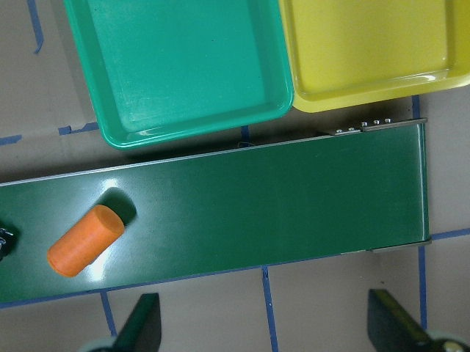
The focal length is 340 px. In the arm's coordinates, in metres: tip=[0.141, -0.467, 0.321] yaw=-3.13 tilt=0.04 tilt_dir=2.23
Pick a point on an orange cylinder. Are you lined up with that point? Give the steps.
Orange cylinder: at (100, 227)
Spot straight below the gripper: (242, 194)
Error right in the picture ~ -0.162 m
Error up in the picture ~ -0.029 m
Picture right, in the arm's axes = (cos(yaw), sin(yaw)) = (cos(-3.13), sin(-3.13)) = (-1.000, -0.012)
Picture up, in the arm's axes = (-sin(yaw), cos(yaw)) = (0.012, -1.000)
Move = error right * picture right + error up * picture up = -0.162 * (-1.000, -0.012) + (-0.029) * (0.012, -1.000) = (0.162, 0.031) m
Target = tip + move = (0.141, -0.467) + (0.162, 0.031) = (0.303, -0.436) m
Distance to move = sqrt(0.162**2 + 0.031**2) = 0.165 m
Lined up (within 0.02 m)? 0.165 >= 0.02, so no
